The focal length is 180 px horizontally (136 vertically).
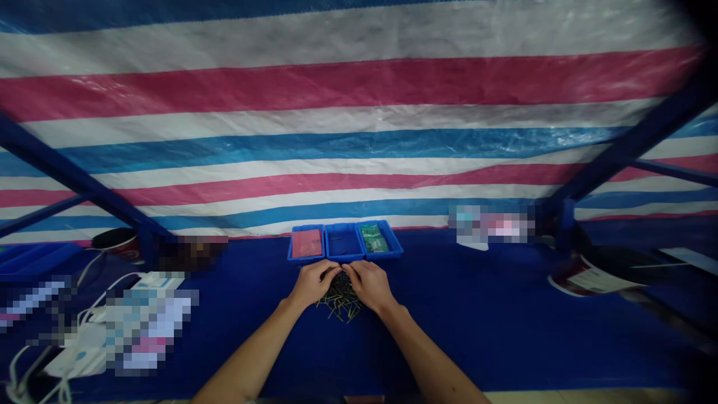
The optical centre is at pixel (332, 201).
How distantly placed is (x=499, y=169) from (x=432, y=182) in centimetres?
16.2

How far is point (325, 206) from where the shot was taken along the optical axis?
0.54m

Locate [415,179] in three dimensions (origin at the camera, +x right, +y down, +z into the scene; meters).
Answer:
(0.208, -0.074, 0.441)

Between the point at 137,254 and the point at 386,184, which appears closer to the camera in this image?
the point at 386,184

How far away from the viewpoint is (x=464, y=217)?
46.6 centimetres

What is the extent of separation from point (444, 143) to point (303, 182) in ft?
1.15

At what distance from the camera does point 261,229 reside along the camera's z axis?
55.5 cm

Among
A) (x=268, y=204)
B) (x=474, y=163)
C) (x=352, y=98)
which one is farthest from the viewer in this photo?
(x=268, y=204)

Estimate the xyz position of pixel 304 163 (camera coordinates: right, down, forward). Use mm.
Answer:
(-68, -123, 431)

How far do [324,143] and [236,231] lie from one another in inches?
17.86

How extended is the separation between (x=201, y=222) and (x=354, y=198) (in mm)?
460

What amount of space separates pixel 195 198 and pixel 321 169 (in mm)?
349

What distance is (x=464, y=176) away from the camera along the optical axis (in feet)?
1.51

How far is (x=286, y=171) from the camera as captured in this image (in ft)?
1.48

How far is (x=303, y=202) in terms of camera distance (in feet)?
1.68

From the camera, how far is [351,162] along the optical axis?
41.6 cm

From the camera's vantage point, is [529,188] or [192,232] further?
[192,232]

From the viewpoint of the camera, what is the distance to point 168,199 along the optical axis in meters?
0.46

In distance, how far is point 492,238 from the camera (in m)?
0.45

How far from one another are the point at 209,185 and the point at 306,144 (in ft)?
0.93

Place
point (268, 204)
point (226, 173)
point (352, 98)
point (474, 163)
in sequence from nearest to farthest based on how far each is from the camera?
point (352, 98), point (474, 163), point (226, 173), point (268, 204)

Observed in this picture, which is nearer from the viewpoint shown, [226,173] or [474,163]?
[474,163]

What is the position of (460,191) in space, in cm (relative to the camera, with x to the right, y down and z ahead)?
(35.8, -3.8, 49.1)
